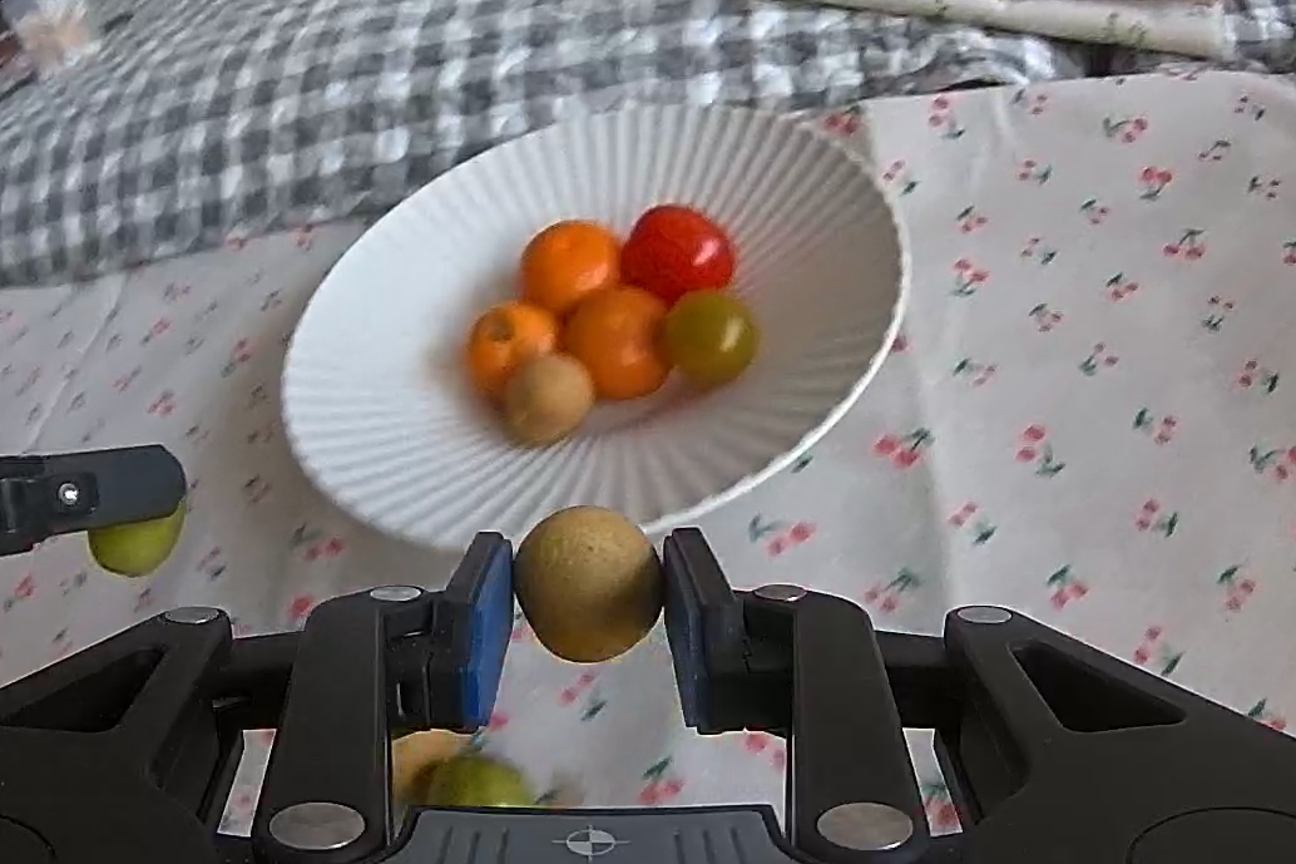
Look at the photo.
Which is closer to where the photo was taken from, the pale yellow fruit near (588, 572) or the white ribbed plate near (386, 420)?
[A] the pale yellow fruit [B] the white ribbed plate
[A] the pale yellow fruit
In three-dimensional space, how far apart are the white ribbed plate near (386, 420) and the pale yellow fruit near (588, 572)?
[A] 117 mm [B] 199 mm
[B] 199 mm
Measure the width of the greenish tomato near (706, 329) from the image.
[A] 15 mm [B] 30 mm
[B] 30 mm
Depth estimate for the greenish tomato near (706, 329), please.
[A] 169 mm [B] 288 mm [C] 99 mm
[B] 288 mm
Quick one: depth of the green fruit near (463, 781)?
[A] 303 mm [B] 211 mm
[B] 211 mm
